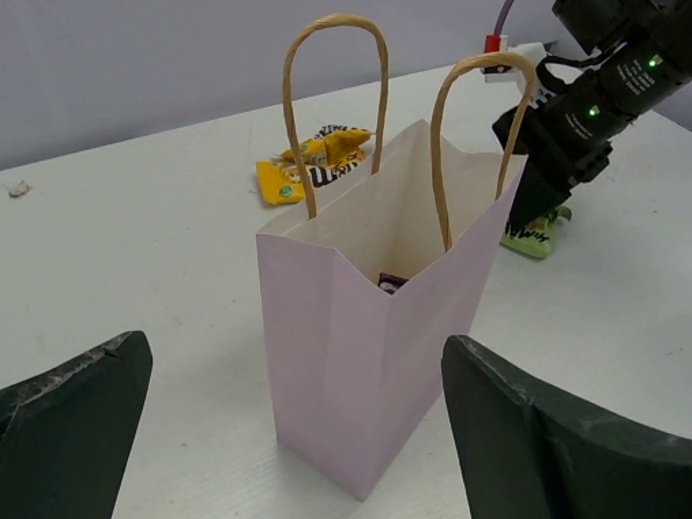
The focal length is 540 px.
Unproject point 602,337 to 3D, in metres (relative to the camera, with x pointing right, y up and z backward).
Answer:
(0.232, -0.071, -0.493)

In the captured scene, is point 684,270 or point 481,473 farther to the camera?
point 684,270

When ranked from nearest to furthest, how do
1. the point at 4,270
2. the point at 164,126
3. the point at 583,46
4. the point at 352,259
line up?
the point at 352,259 → the point at 583,46 → the point at 4,270 → the point at 164,126

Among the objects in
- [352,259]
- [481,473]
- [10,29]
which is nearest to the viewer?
[481,473]

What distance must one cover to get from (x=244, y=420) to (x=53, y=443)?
0.333 meters

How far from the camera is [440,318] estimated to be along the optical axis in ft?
1.030

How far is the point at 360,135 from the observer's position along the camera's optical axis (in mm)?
628

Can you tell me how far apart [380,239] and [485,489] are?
0.916ft

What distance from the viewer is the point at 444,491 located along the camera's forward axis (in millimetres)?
382

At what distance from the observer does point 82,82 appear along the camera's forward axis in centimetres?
62.1

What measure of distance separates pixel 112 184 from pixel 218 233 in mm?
158

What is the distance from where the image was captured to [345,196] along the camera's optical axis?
31.5cm

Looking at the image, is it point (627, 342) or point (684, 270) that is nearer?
point (627, 342)

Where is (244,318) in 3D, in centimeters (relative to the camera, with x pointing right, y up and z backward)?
(-9.3, -5.4, -48.5)

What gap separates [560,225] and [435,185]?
0.325 m

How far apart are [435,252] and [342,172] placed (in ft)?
0.777

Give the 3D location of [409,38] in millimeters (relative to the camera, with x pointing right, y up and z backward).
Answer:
(93, 327, -815)

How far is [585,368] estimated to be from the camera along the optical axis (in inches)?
18.42

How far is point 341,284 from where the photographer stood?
9.99 inches

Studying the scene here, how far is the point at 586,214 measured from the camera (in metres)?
0.620

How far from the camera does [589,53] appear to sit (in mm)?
468

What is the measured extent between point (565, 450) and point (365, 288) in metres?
0.169

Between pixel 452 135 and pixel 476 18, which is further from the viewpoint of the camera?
pixel 476 18
